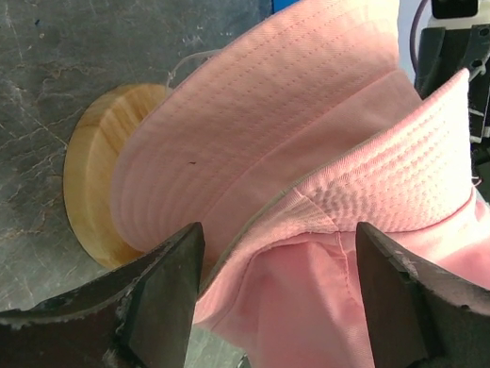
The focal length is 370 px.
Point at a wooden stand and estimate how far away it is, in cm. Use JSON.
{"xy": [93, 191], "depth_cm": 23.7}
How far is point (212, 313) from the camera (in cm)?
16.4
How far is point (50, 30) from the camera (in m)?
0.225
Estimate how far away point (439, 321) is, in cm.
7.0
